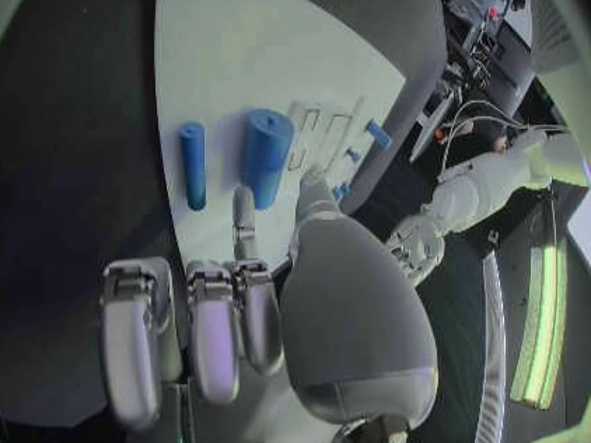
> For a two-finger grasp, how wide is the thick blue cylinder at (265, 152)? [meters] Leave out the unit.
0.033
> What's the depth to the thick blue cylinder at (265, 152)? [meters] Leave out the unit.
0.121
